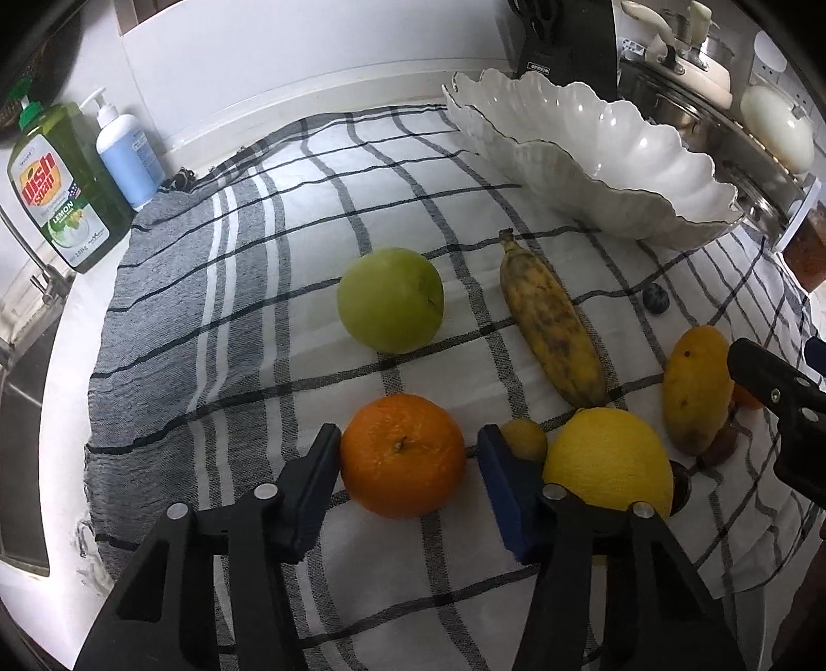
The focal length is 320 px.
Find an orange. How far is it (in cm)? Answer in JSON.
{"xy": [403, 454], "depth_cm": 9.6}
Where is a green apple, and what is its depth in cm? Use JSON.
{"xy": [390, 299], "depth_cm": 12.4}
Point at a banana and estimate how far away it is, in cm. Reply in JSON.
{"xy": [552, 320], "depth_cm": 13.5}
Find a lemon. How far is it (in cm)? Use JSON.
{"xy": [609, 462], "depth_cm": 8.3}
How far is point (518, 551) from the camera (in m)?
0.065
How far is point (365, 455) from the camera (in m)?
0.099
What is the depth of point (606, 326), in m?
0.157
